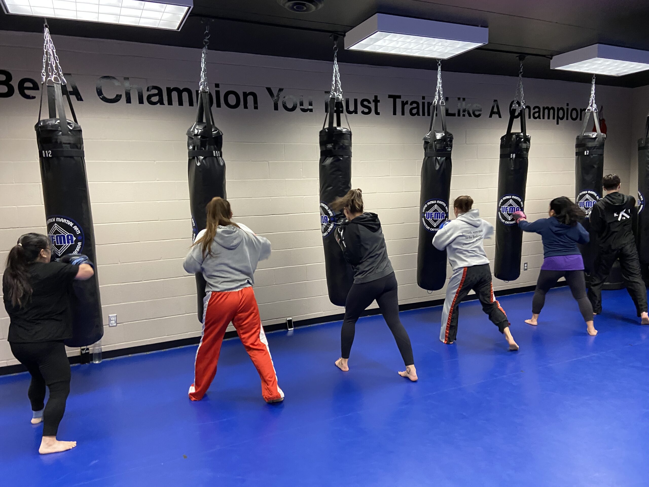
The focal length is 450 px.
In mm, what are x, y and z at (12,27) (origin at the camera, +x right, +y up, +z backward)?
(-2416, 1674, -3461)

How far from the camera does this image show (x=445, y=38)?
3.55 meters

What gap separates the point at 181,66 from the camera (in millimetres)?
4141

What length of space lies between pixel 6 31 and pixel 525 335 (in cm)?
523

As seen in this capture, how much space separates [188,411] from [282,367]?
3.02 feet

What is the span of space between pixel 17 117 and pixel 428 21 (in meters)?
3.37

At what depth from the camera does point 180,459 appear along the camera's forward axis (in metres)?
2.51

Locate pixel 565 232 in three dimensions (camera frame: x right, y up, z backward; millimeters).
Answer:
(2308, 103, -4289)

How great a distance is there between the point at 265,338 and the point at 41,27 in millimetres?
2996

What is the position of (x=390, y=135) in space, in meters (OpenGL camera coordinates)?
(0.76, 1.25, -5.18)

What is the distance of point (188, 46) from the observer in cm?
411

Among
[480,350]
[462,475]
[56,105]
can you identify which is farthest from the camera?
[480,350]

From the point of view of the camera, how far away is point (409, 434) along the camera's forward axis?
267cm

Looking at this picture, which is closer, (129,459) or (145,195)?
(129,459)

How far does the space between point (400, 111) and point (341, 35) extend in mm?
1574

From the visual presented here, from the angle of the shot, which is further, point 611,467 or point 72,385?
point 72,385

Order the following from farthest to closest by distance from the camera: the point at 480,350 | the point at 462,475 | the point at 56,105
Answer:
the point at 480,350 > the point at 56,105 > the point at 462,475

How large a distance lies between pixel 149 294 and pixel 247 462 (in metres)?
2.26

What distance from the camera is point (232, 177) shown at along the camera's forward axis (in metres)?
4.43

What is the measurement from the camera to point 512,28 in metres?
3.87

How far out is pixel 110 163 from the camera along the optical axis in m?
3.97

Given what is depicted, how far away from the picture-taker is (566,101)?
626 cm

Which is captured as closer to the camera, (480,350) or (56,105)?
(56,105)
